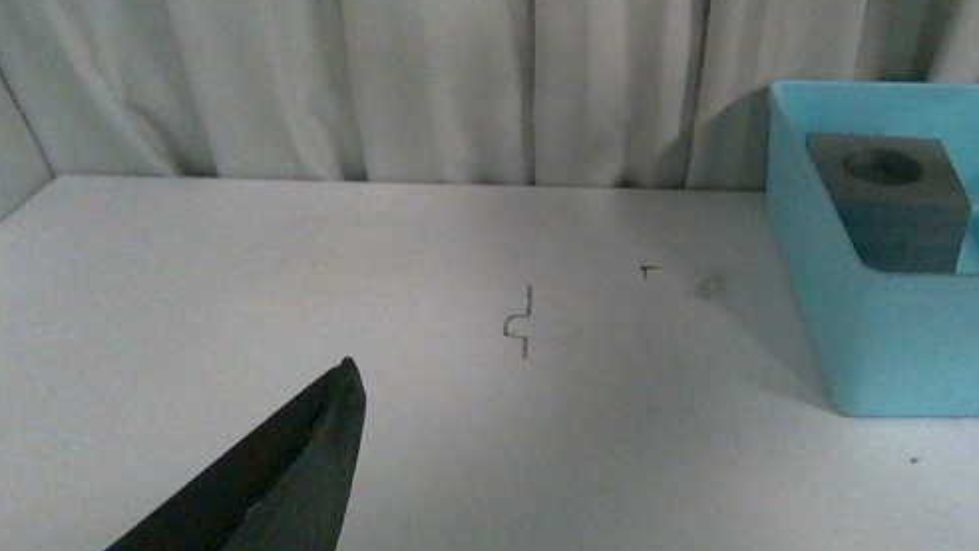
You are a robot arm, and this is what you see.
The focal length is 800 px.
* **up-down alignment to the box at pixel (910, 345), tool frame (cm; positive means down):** 19
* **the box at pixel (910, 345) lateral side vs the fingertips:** right
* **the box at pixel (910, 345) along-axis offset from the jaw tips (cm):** 23
